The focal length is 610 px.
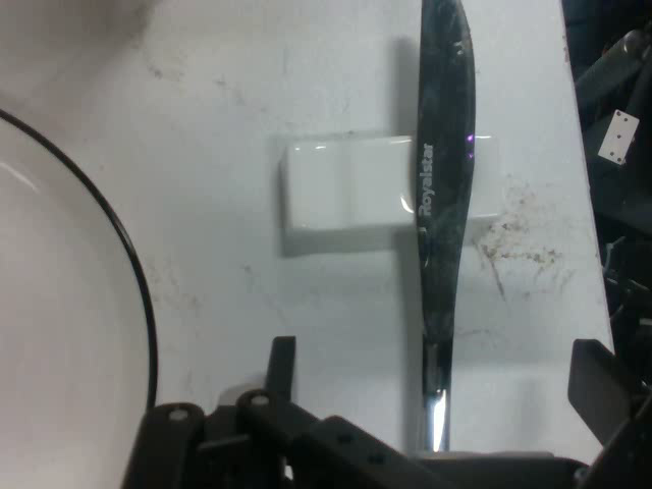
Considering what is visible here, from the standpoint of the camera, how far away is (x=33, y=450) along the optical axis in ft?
0.665

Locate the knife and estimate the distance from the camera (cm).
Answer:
(440, 204), 20.0 cm

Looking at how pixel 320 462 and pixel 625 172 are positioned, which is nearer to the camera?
pixel 320 462

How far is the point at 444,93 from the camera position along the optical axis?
200 millimetres

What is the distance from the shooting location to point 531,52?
227mm

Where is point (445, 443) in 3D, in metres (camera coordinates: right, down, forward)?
(0.040, 0.067, 0.208)

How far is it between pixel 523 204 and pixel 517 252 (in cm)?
1.7

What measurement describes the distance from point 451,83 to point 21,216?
0.149 metres

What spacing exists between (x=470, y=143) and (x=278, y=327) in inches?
3.51

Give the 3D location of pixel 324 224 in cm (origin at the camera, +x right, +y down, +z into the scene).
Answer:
(-0.1, -0.6, 20.3)

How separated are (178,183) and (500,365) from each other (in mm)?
129

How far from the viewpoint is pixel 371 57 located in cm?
22.4

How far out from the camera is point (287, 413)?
123 mm

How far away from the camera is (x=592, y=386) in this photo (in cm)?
15.3

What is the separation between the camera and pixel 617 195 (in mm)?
535

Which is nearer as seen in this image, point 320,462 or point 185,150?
point 320,462

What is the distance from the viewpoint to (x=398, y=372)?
21.3cm

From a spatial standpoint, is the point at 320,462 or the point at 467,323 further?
the point at 467,323
